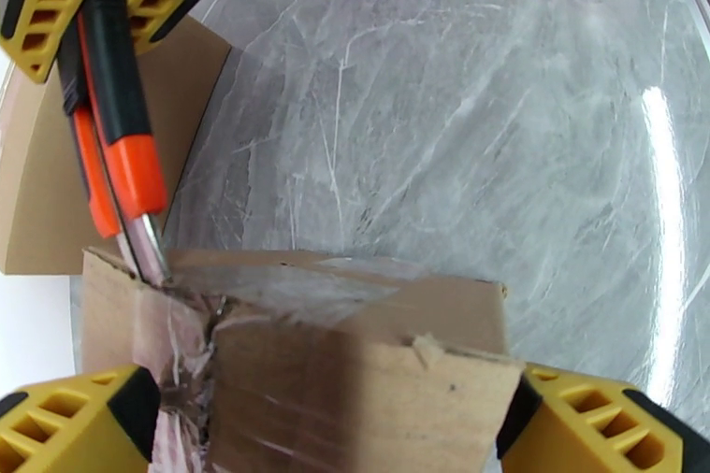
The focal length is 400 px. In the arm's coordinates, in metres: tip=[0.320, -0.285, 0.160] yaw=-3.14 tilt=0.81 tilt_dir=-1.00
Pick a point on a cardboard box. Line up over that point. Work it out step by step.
Cardboard box: pixel (36, 225)
Going straight down, the gripper lands at: (337, 389)
Gap right in the picture ~ -0.246 m
Gap up in the picture ~ 0.049 m
Picture right, in the arm's axes = (cos(yaw), sin(yaw)) = (cos(-3.14), sin(-3.14)) = (-1.000, -0.002)
Picture up, in the arm's axes = (-sin(yaw), cos(yaw)) = (0.002, -1.000)
Move = gap right * picture right + gap up * picture up = -0.246 * (-1.000, -0.002) + 0.049 * (0.002, -1.000) = (0.246, -0.049) m
Target = tip + move = (0.320, -0.285) + (0.246, -0.049) = (0.566, -0.334) m
Length of the move = sqrt(0.246**2 + (-0.049)**2) = 0.251 m
Lined up before moving (within 0.02 m)? 0.251 >= 0.02, so no
